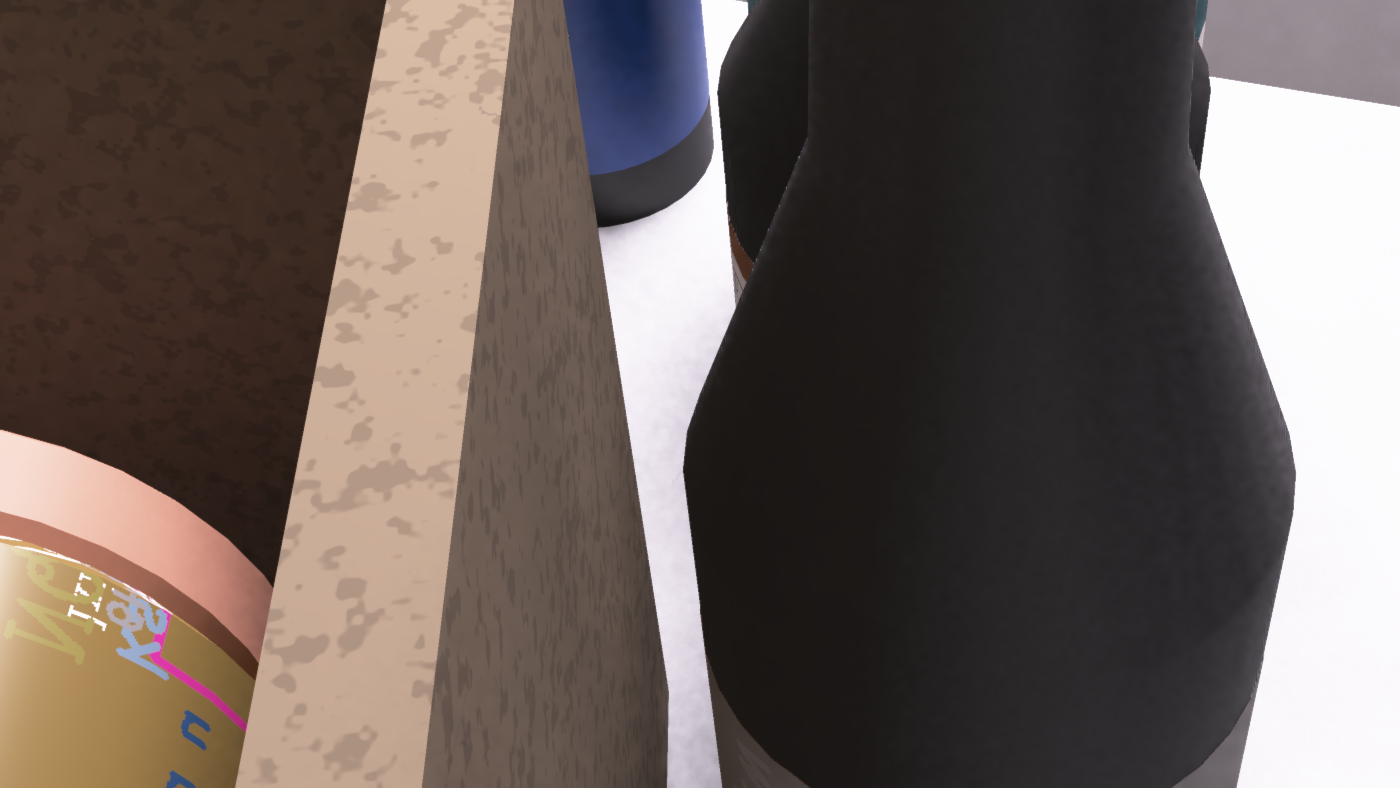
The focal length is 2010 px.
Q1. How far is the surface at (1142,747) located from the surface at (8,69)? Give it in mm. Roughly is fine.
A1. approx. 150 millimetres

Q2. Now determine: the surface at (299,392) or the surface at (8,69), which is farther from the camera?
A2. the surface at (299,392)

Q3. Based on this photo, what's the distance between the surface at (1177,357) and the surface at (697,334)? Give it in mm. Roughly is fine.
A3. approx. 245 millimetres

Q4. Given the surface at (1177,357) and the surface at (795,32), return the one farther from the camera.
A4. the surface at (795,32)

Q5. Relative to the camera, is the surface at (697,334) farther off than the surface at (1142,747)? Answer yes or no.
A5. yes

